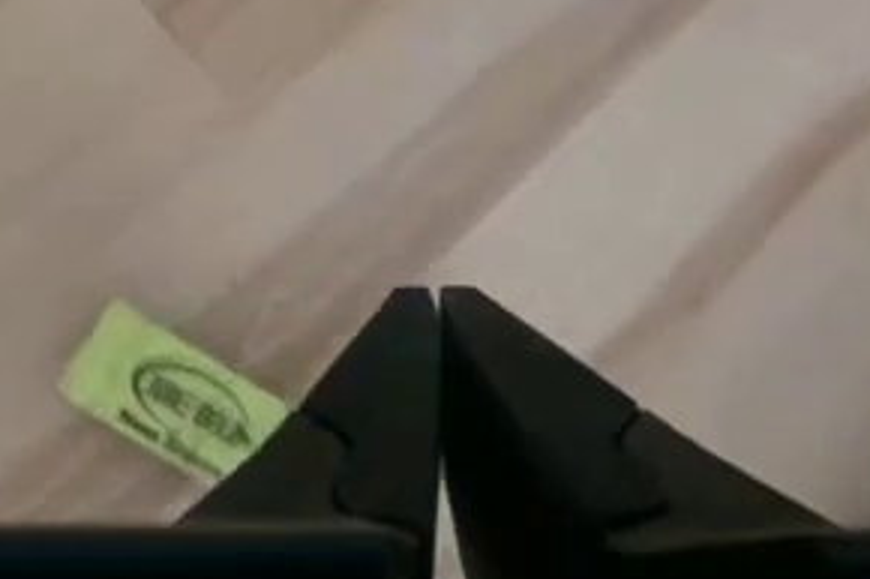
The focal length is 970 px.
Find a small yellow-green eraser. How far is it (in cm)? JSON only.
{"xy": [142, 382], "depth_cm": 17.8}
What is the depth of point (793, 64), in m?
0.219
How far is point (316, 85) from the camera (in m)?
0.194
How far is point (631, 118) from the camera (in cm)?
20.9
